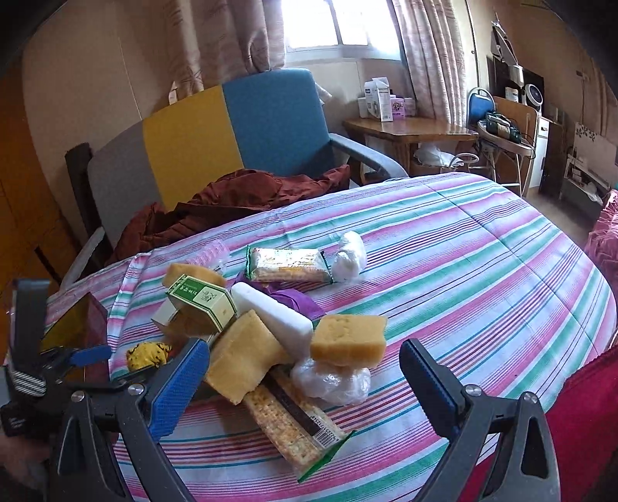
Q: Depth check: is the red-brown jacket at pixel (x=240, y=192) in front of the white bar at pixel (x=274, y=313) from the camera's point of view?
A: no
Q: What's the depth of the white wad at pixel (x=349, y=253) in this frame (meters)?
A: That's 0.286 m.
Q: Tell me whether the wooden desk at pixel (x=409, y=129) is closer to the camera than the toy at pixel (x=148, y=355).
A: no
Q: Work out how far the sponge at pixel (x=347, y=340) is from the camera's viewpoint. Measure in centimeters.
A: 17.5 cm, roughly.
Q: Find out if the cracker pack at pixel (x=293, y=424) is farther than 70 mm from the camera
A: yes
